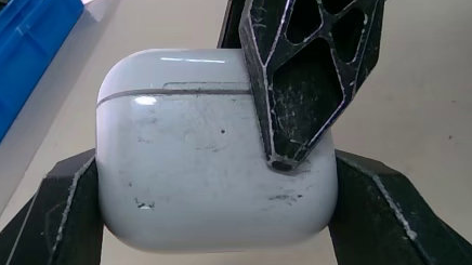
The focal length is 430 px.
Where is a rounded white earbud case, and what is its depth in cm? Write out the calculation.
Location: (188, 184)
Edge pixels: (216, 50), (216, 250)
Size in the image = 250 − 50 = 200 px
True size ≈ 4.1 cm
Depth = focal length × true size / size in the image = 430 × 4.1 / 200 = 8.8 cm
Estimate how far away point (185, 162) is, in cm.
8.1
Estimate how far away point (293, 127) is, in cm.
7.9
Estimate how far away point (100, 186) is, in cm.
8.7
